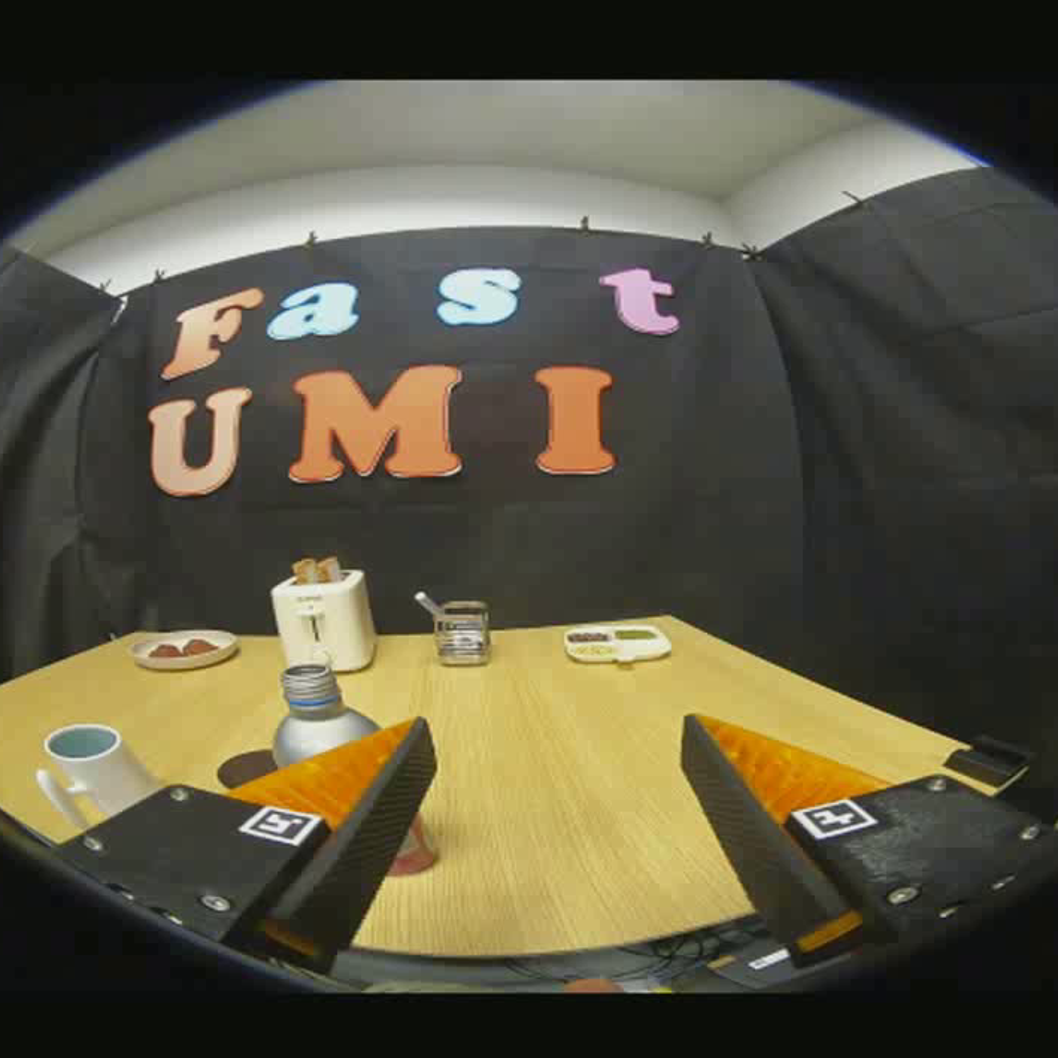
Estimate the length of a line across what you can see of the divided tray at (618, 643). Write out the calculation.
True span ~ 16.5 cm
Edges: (563, 643), (670, 643)
Span in the image = 670 - 563 = 107 px
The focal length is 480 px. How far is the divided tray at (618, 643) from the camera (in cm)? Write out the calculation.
Distance = focal length * true span / span in the image = 480 * 16.5 / 107 = 74.0 cm
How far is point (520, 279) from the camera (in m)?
0.949
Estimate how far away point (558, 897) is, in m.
0.211
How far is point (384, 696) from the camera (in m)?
0.583
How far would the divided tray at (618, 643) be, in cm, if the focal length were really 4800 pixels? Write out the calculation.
Distance = focal length * true span / span in the image = 4800 * 16.5 / 107 = 740.2 cm
